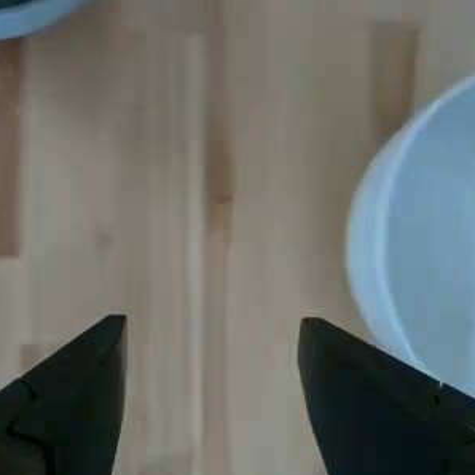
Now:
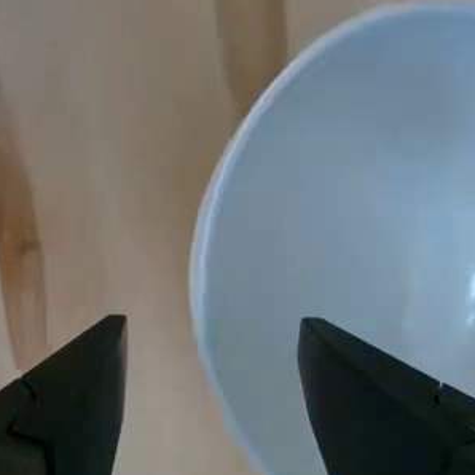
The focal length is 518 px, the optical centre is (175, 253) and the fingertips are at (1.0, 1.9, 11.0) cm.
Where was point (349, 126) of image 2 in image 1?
[463, 152]
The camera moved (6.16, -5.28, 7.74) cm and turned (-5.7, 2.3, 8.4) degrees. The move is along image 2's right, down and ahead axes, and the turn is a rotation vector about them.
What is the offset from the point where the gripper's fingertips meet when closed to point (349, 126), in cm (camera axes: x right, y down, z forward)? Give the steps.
Match in image 1: (463, 152)
Lens distortion: small
Without the rotation = (463, 152) rotated by (5.7, -2.3, -8.4) degrees = (423, 60)
Disparity in x = 423 − 349 = 74 px
Pixels from centre = 423 − 175 = 248 px
Depth = (focal length × move right − pixels from centre × move ahead) / disparity = (518 × 6.16 − 248 × 7.74) / 74 = (3190.88 − 1919.52) / 74 = 1271.36 / 74 = 17.2 cm
Right of the camera = (x − centre x) × depth / focal length = (349 − 175) × 17.2 / 518 = 5.8 cm
Down from the camera = (y − centre y) × depth / focal length = (126 − 253) × 17.2 / 518 = -4.2 cm
From the fingertips = (right, down, depth) − fingertips = (5.8, -4.2, 17.2) − (1.0, 1.9, 11.0) = (4.8, -6.1, 6.2) cm
Between the fingers? no
